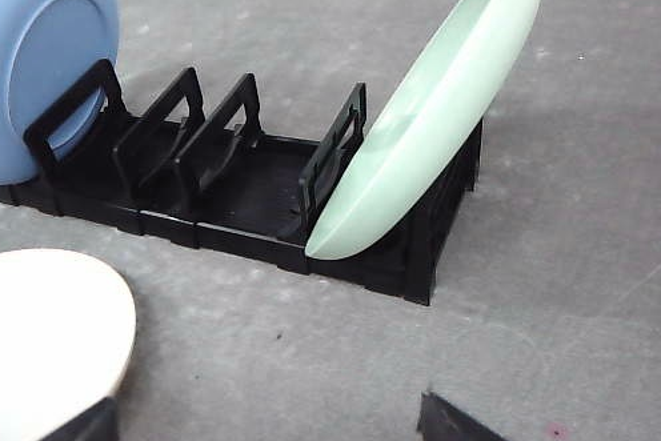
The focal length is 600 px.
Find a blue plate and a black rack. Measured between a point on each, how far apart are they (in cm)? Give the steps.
Blue plate: at (25, 20), depth ≈ 39.0 cm
Black rack: at (197, 183), depth ≈ 40.7 cm
Gap across the image ≈ 14.8 cm
Depth gap = 40.7 - 39.0 = 1.7 cm
Straight-line distance = sqrt(gap across the image^2 + depth gap^2) = sqrt(14.8^2 + 1.7^2) = 14.9 cm
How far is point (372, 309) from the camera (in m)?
0.369
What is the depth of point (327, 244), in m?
0.310
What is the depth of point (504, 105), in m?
0.470
